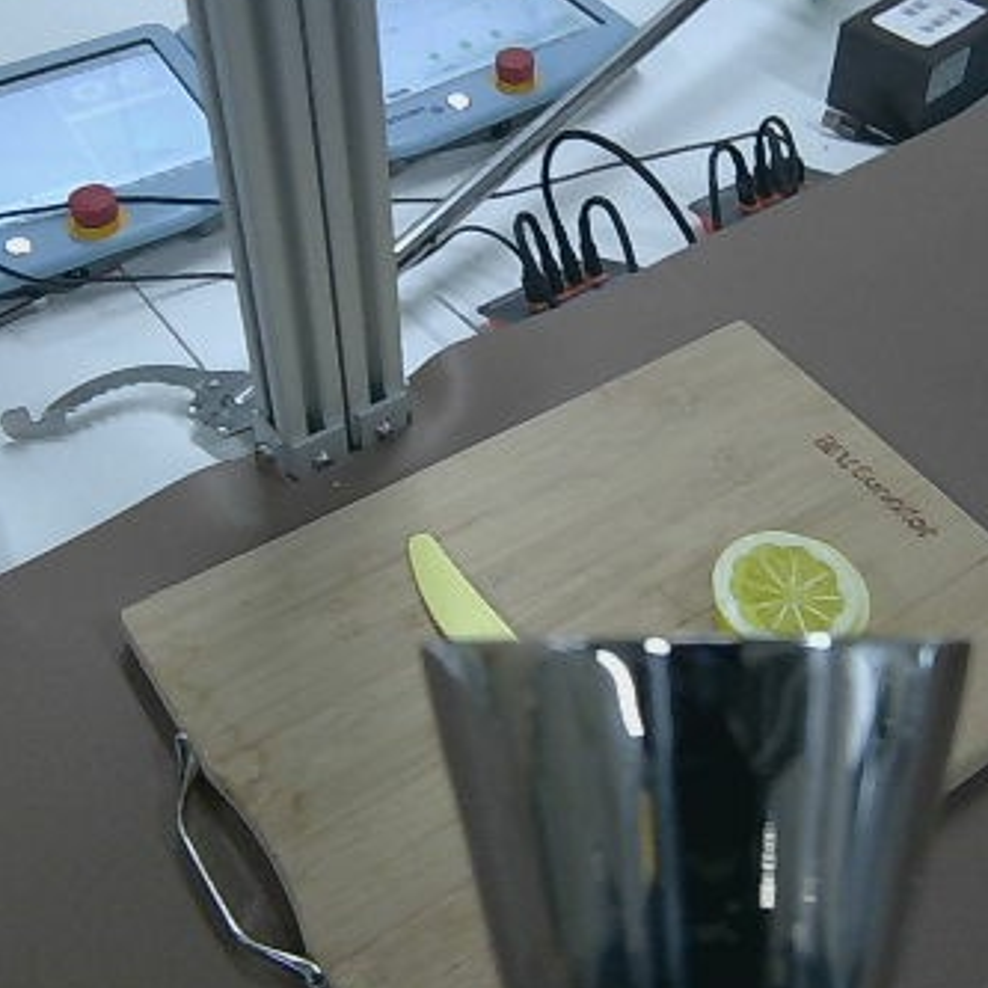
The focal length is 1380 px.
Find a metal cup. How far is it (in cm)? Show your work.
Pixel: (695, 814)
Edge pixels: (473, 866), (915, 866)
Apparent size = 915 - 473 = 442 px
True size ≈ 4.3 cm
Depth = focal length * true size / apparent size = 1380 * 4.3 / 442 = 13.4 cm
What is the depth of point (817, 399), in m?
0.655
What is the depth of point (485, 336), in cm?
69.0
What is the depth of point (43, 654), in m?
0.554
